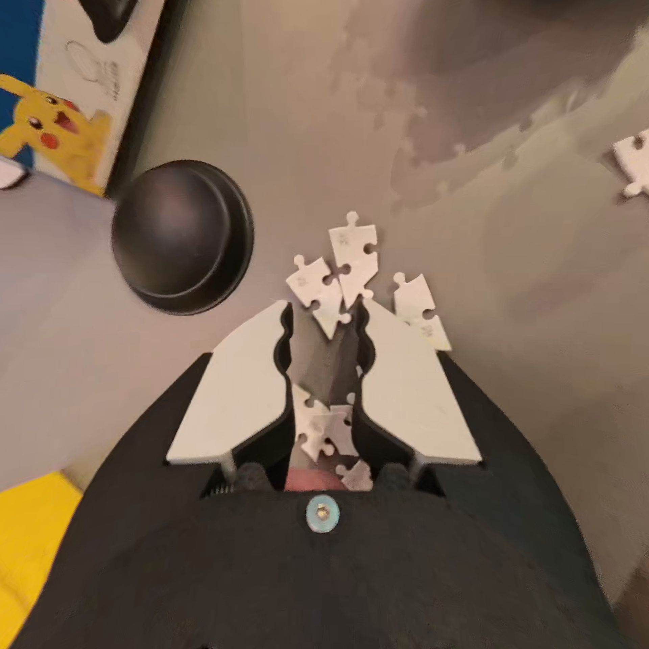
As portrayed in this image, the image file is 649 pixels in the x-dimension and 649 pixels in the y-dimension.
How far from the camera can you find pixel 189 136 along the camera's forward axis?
0.531 ft

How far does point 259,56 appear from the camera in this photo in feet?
0.503

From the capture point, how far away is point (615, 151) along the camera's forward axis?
0.122 meters

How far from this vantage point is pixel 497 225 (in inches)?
5.26

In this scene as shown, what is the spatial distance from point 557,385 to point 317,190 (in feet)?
0.510

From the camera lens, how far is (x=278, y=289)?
0.154m

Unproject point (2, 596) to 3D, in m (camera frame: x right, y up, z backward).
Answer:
(-0.143, -0.120, -0.120)

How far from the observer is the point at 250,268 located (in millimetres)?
157

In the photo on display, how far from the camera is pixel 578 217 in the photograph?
5.01 inches

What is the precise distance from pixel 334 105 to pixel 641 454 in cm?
22.7

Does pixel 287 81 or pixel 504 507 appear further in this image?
pixel 287 81

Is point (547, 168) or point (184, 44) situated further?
point (184, 44)

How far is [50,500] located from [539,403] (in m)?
0.277

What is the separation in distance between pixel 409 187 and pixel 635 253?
10.6 centimetres

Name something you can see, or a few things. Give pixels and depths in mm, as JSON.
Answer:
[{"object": "black ball stand", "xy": [182, 235], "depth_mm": 150}]

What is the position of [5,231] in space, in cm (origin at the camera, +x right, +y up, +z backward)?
(-21.9, 6.4, -18.7)

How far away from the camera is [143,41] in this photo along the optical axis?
5.75 inches

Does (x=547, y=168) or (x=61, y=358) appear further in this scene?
(x=61, y=358)
